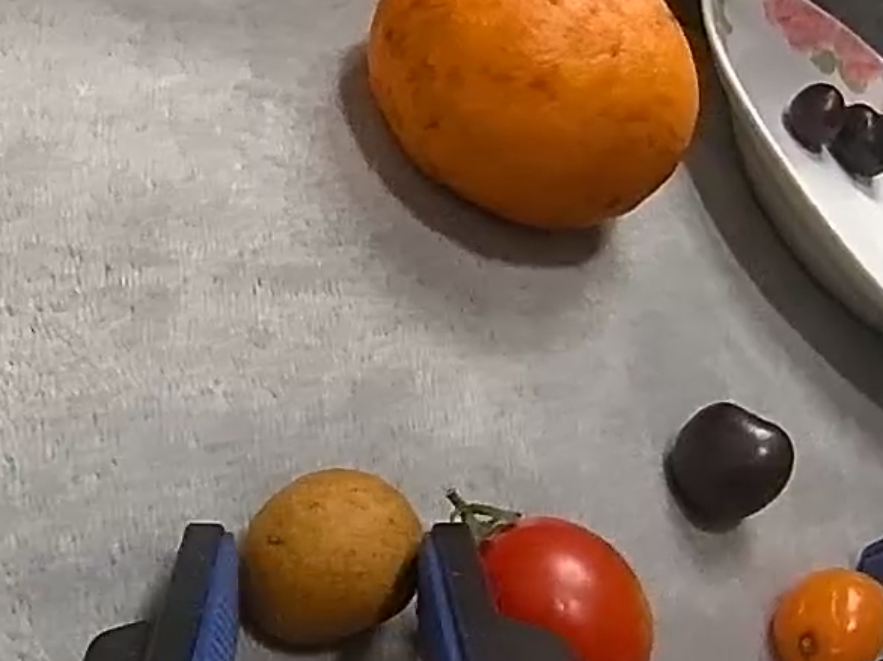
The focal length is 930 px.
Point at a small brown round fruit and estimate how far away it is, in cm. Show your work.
Position in the image: (326, 553)
Opposite edges: (332, 470), (332, 643)
Size in the image = 643 - 470 = 173 px
Actual size: about 2.4 cm
Depth = focal length * actual size / size in the image = 930 * 2.4 / 173 = 12.9 cm
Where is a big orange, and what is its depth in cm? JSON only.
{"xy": [535, 77], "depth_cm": 16.3}
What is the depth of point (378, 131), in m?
0.202
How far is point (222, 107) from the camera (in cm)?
18.5
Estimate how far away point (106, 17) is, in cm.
18.6
